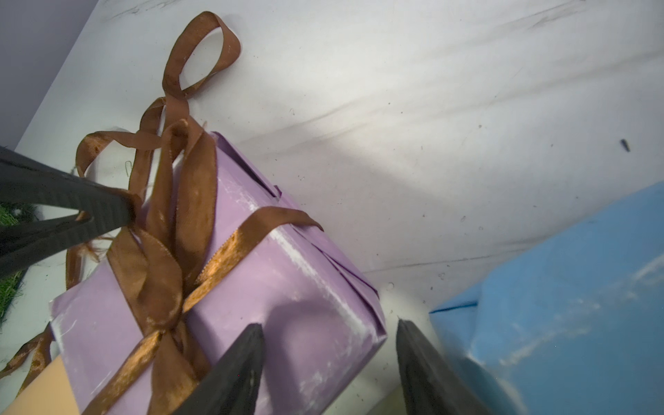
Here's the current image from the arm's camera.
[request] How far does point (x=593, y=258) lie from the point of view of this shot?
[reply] That's 83 millimetres.
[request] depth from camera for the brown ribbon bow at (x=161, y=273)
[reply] Maybe 108 millimetres.
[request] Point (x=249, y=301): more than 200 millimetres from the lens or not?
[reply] nope
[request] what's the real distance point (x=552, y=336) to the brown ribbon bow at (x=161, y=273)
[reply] roughly 150 millimetres
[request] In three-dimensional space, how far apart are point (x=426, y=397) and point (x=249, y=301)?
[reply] Approximately 72 millimetres.
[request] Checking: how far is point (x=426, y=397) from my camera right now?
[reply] 72 millimetres from the camera.
